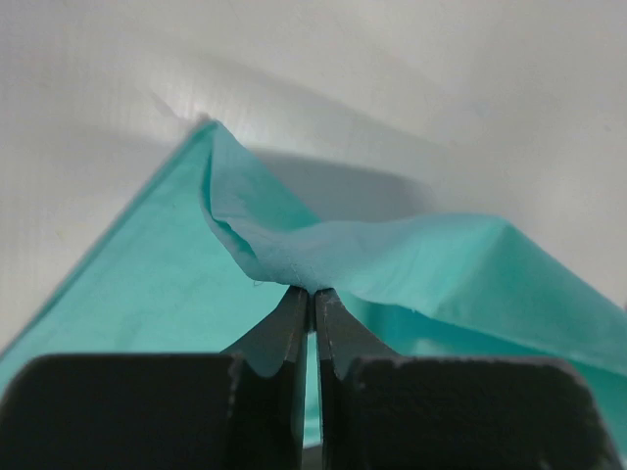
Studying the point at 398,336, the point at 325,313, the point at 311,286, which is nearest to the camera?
the point at 325,313

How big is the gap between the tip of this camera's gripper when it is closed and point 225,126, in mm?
144

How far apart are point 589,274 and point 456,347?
15.17 inches

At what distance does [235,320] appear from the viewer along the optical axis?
0.295 meters

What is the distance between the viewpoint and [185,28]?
0.712 feet

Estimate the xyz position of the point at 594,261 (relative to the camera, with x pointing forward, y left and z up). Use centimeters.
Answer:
(54.0, -39.6, -3.0)

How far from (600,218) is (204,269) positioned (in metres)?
0.518

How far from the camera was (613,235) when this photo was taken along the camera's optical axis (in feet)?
1.770

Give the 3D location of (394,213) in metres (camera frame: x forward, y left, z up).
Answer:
(0.338, -0.069, 0.024)

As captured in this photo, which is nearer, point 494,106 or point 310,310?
point 310,310

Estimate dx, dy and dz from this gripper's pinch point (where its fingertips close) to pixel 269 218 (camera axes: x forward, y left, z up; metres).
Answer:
(0.115, 0.030, 0.032)

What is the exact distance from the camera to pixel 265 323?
96 mm

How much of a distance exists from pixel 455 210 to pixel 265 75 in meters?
0.224

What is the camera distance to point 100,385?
3.2 centimetres

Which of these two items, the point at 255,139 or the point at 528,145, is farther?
the point at 528,145

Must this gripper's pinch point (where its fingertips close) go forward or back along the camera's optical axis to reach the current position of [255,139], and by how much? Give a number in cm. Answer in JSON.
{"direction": "forward", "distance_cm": 10.8}

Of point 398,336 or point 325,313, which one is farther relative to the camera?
point 398,336

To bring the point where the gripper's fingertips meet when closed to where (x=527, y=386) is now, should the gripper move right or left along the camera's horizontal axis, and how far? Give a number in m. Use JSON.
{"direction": "right", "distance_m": 0.019}

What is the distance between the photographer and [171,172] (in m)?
0.240

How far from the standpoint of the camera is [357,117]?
0.288 meters

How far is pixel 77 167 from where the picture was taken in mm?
217

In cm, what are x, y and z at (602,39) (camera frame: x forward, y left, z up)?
(38.4, -28.8, 20.3)

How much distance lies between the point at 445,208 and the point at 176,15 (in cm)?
27.0

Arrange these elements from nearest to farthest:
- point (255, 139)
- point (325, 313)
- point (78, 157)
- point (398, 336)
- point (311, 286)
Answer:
point (325, 313)
point (311, 286)
point (78, 157)
point (255, 139)
point (398, 336)

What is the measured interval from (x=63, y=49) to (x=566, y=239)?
1.788 ft

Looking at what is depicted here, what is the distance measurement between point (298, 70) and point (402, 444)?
0.856 ft

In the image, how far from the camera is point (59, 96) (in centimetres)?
20.2
